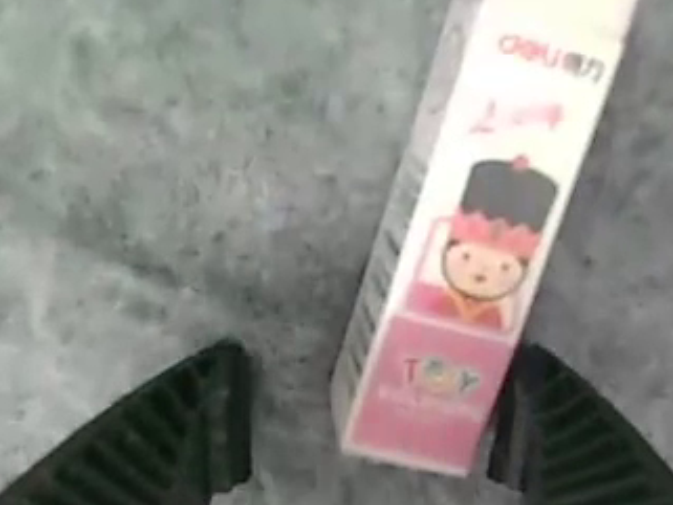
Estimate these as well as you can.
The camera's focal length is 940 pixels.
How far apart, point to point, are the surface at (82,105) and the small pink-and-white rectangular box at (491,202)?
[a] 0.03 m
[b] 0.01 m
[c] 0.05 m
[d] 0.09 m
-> c
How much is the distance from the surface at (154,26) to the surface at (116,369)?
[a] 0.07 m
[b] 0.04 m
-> b
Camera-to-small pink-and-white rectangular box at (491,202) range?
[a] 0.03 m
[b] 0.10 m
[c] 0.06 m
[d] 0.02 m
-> b
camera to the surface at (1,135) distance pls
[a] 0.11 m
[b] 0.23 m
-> a
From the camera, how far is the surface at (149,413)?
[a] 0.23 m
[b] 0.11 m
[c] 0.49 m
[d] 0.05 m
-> b
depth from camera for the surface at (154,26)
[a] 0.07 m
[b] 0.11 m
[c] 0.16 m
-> b
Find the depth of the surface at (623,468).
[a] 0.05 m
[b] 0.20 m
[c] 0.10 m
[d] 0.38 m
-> c
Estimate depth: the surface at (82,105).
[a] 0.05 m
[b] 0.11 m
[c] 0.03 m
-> b
